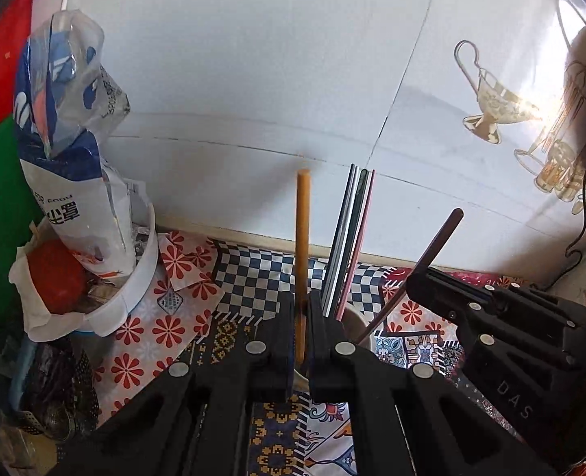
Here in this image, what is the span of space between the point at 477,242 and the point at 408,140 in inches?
8.20

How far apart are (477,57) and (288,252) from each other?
0.30 m

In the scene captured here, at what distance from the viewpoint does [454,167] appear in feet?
0.69

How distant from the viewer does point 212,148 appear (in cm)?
22.9

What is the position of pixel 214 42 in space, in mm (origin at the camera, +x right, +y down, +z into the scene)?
(-64, -154, 145)

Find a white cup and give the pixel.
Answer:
(355,320)

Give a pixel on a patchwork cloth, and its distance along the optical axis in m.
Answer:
[172, 332], 0.260 m

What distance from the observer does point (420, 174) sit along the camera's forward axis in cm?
22.6

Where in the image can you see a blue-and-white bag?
(70, 145)

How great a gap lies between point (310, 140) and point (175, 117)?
0.436 ft

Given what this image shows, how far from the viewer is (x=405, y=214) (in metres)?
0.27

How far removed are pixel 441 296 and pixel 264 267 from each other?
10.19 inches

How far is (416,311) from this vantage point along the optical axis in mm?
336

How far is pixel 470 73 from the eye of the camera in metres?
0.13

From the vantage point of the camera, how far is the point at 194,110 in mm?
196

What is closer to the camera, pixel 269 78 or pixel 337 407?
pixel 269 78

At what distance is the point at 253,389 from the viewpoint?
0.218ft

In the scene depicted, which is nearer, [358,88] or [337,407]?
[358,88]

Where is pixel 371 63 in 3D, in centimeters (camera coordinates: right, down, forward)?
(5.9, -13.5, 15.1)

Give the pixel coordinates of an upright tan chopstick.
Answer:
[303,235]

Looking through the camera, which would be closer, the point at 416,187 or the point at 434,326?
the point at 416,187
